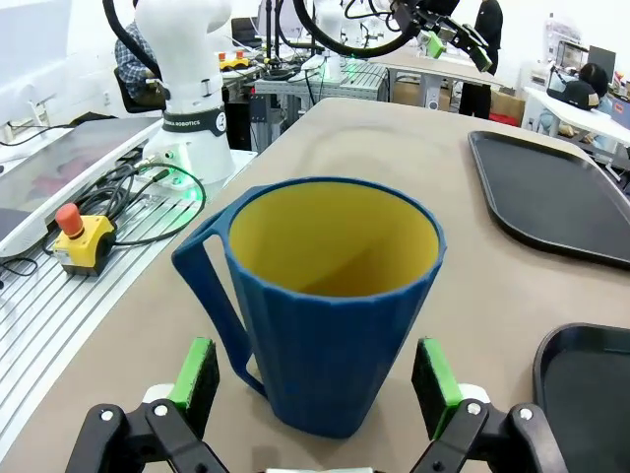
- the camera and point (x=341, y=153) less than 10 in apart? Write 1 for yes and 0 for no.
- 0
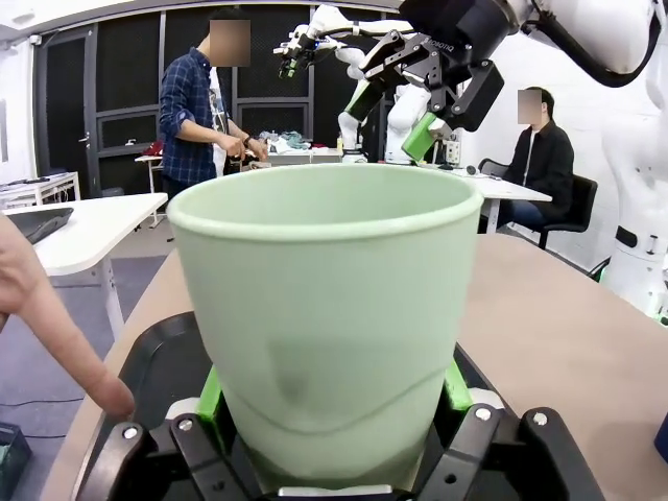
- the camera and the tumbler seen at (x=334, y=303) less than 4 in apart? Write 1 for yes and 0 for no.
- 1
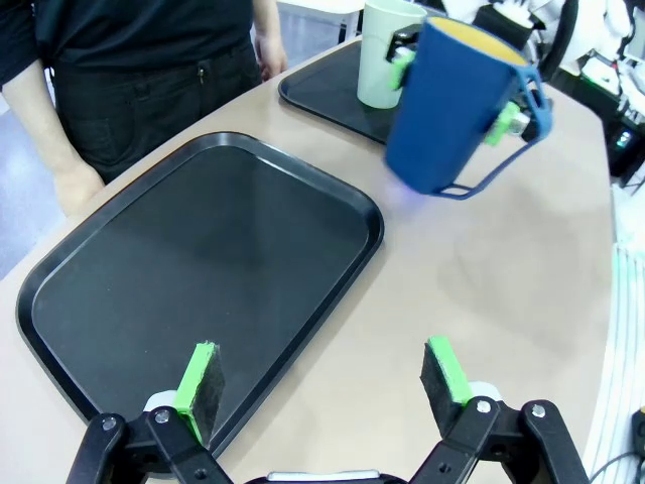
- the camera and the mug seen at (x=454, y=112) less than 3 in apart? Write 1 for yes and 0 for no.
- 0
